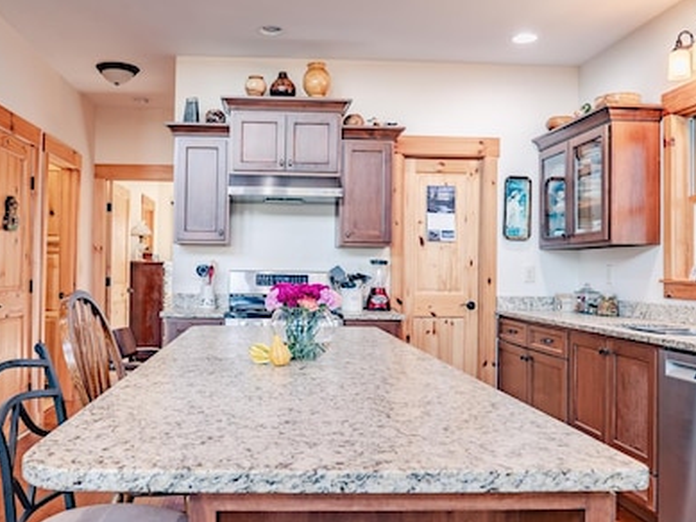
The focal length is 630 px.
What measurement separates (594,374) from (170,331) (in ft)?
8.27

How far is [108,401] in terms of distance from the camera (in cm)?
129

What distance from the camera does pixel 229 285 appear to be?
4626 millimetres

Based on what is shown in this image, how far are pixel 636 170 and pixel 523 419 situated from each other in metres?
3.12

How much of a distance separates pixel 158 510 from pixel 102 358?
761 mm

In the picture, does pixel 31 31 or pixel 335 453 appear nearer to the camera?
pixel 335 453

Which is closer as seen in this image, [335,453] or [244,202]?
[335,453]

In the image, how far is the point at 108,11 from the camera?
12.4 feet

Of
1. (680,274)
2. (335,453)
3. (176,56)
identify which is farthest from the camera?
(176,56)

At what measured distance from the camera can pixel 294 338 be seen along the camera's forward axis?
2.01 m

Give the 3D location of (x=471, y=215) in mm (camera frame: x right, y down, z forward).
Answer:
(940, -352, 5001)

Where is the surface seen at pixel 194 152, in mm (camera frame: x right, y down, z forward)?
(-1083, -759, 4364)

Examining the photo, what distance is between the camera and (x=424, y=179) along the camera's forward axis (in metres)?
4.95

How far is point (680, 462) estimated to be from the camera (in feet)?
9.26

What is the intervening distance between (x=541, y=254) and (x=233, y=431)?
4.25m

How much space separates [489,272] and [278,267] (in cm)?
160

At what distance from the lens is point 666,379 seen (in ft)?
9.51

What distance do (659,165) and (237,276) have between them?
9.29ft

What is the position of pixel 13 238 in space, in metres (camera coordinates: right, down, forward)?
(-2.32, -0.16, 4.21)

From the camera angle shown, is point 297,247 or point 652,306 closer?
point 652,306

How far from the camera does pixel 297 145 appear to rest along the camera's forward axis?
4.36 metres

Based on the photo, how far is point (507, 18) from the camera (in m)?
4.00

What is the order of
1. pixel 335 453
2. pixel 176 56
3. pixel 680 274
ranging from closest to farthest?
1. pixel 335 453
2. pixel 680 274
3. pixel 176 56
